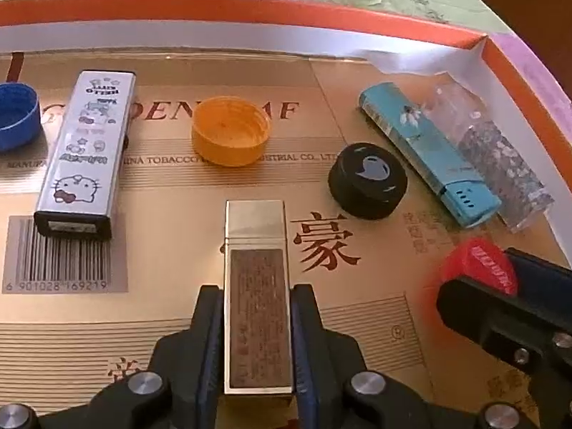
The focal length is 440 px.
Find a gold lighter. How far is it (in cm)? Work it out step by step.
Location: (256, 272)
Opposite edges: (224, 299), (289, 297)
Size in the image = sqrt((289 - 224)^2 + (299 - 297)^2) = 65 px
Actual size ≈ 1.7 cm
Depth = focal length * actual size / size in the image = 440 * 1.7 / 65 = 11.5 cm
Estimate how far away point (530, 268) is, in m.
0.138
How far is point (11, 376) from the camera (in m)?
0.103
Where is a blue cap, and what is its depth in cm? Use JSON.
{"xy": [3, 116], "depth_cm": 15.5}
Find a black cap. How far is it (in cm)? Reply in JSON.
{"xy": [367, 180], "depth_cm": 15.8}
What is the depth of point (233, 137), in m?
0.163
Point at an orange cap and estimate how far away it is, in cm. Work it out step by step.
Location: (231, 130)
Opposite edges: (190, 132), (270, 132)
Size in the image = 270 - 190 = 80 px
Actual size ≈ 3.0 cm
Depth = focal length * actual size / size in the image = 440 * 3.0 / 80 = 16.5 cm
